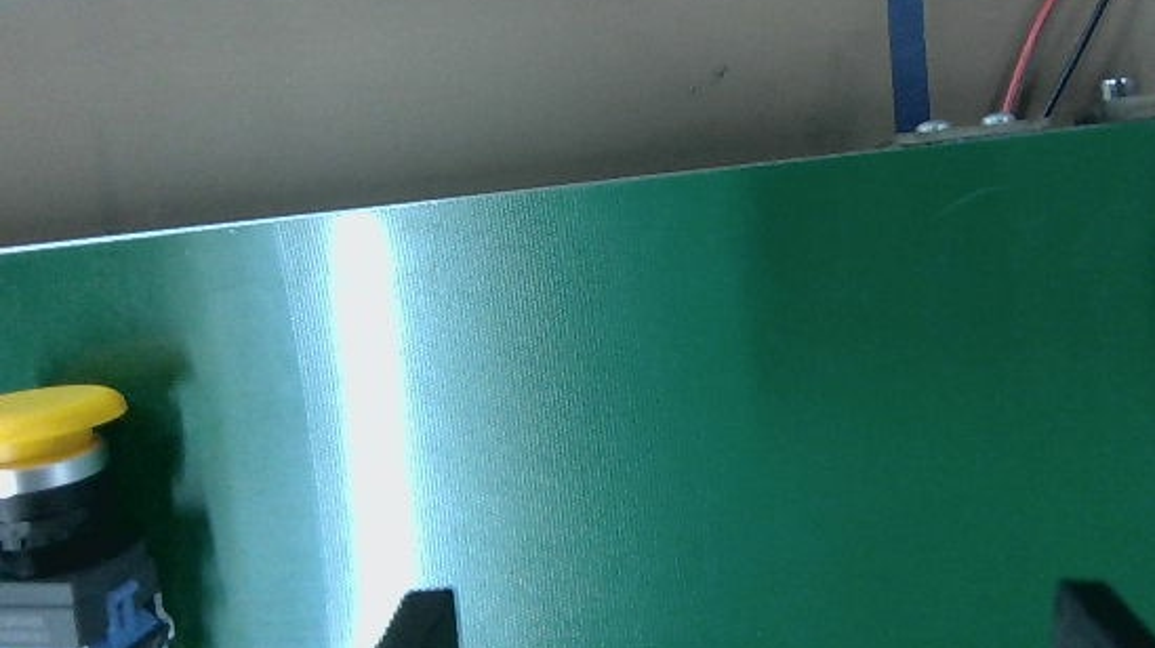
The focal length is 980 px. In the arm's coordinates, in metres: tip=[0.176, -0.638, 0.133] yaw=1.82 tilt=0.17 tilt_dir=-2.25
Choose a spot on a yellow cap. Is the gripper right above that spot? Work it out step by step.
Yellow cap: at (49, 423)
Spot straight below the gripper: (759, 507)
Gap right in the image ~ -0.165 m
Gap up in the image ~ 0.023 m
Image right, in the arm's axes = (cos(yaw), sin(yaw)) = (cos(1.82), sin(1.82)) = (-0.247, 0.969)
Image up, in the arm's axes = (-sin(yaw), cos(yaw)) = (-0.969, -0.247)
Move = gap right * image right + gap up * image up = -0.165 * (-0.247, 0.969) + 0.023 * (-0.969, -0.247) = (0.018, -0.166) m
Target = tip + move = (0.176, -0.638) + (0.018, -0.166) = (0.194, -0.804) m
Distance to move = sqrt(0.018**2 + (-0.166)**2) = 0.167 m
Lined up (within 0.02 m)? 0.167 >= 0.02, so no
